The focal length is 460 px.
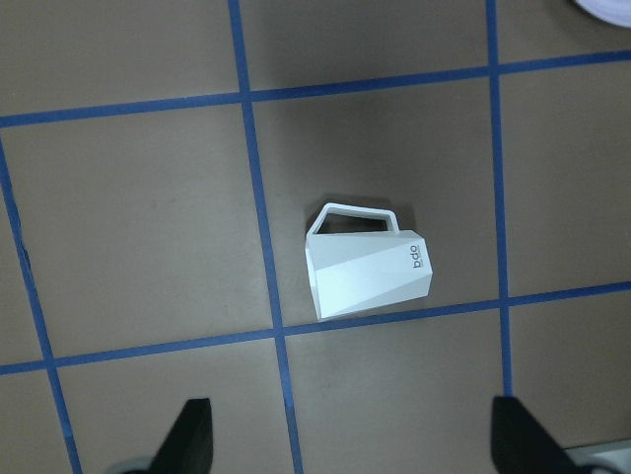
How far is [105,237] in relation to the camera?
445mm

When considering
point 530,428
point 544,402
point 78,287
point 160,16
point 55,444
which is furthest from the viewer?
point 544,402

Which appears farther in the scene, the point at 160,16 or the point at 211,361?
the point at 211,361

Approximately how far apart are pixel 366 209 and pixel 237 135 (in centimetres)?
14.2

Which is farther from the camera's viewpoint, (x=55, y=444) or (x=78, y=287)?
(x=55, y=444)

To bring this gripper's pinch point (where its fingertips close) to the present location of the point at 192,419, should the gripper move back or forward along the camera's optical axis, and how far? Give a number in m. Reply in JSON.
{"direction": "back", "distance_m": 0.031}

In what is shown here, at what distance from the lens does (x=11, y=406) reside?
0.471 m

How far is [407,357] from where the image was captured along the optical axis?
49.2 cm

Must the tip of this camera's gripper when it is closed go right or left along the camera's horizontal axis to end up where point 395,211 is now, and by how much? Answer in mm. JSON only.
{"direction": "right", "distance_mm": 65}

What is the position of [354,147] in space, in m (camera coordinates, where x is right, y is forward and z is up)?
(0.034, 0.445, 0.087)

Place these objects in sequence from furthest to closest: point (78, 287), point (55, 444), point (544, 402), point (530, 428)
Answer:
1. point (544, 402)
2. point (55, 444)
3. point (78, 287)
4. point (530, 428)

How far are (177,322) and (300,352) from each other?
0.130 meters

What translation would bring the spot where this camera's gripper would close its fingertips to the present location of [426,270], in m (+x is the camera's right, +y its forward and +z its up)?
(0.084, 0.248, 0.028)

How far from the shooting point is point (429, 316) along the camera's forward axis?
19.06 inches

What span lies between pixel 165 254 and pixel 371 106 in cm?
24.8

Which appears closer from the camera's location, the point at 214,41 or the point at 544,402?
the point at 214,41

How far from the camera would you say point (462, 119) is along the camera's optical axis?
44.8cm

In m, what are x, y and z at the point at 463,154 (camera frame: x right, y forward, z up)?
(0.144, 0.455, 0.081)

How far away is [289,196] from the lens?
0.450 m

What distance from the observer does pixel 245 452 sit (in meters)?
0.500

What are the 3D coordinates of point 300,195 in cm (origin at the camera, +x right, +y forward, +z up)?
(-1.9, 45.0, 4.1)

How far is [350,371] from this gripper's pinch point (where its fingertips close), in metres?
0.342

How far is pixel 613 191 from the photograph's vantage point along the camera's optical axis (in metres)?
0.473

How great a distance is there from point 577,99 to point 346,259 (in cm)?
28.6

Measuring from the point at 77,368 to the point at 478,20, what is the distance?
0.526 m

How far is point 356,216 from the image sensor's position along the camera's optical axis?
45.5 cm

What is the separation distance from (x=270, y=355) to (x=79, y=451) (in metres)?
0.231
